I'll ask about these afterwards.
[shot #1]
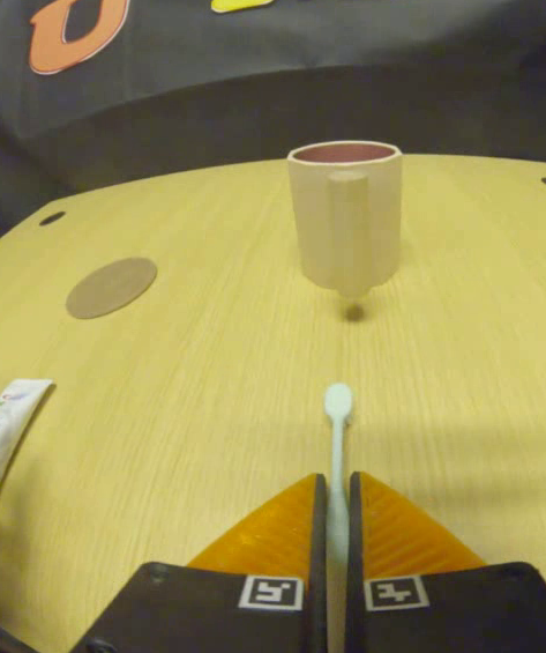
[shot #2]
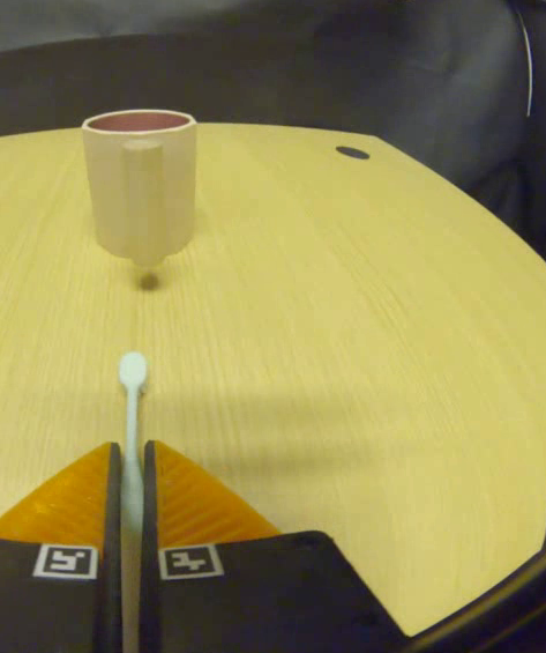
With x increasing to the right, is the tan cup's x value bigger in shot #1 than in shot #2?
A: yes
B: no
A: yes
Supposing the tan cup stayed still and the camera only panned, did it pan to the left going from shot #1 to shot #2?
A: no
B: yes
A: no
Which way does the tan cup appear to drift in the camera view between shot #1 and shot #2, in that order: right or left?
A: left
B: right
A: left
